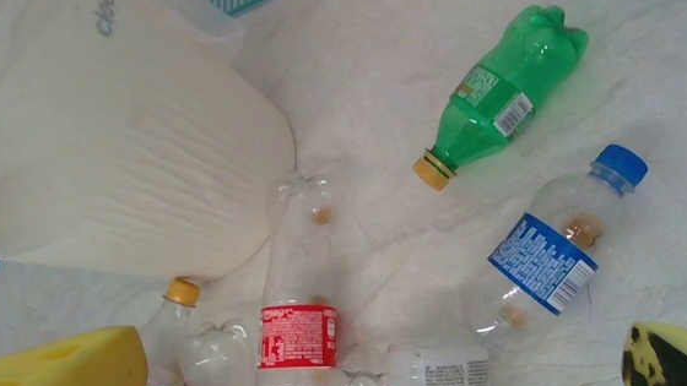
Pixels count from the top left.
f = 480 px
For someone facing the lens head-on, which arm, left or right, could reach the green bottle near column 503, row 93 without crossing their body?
left
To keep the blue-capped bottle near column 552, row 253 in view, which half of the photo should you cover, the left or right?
left
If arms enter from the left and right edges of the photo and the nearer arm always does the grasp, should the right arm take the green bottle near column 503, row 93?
yes
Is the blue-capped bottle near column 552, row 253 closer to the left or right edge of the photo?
right
